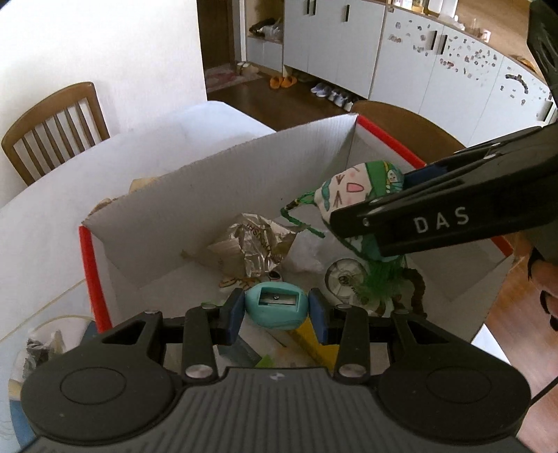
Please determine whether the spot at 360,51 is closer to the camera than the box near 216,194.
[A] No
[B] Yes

[A]

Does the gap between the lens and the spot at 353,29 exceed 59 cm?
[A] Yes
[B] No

[A]

